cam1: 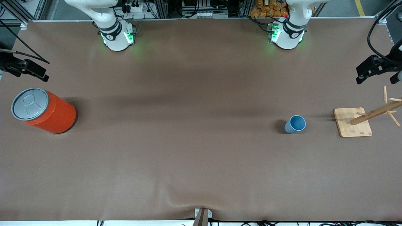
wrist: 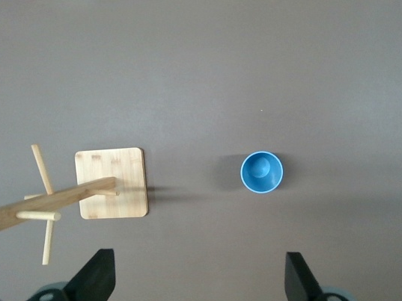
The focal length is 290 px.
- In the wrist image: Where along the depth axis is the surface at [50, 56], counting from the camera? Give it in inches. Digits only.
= 27.5
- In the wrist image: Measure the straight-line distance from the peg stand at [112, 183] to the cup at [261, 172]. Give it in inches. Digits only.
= 13.2
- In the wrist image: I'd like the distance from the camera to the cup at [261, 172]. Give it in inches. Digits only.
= 25.0
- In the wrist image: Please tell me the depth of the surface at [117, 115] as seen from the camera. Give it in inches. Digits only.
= 26.8
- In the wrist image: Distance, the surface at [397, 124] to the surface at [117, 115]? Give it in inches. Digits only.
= 24.3
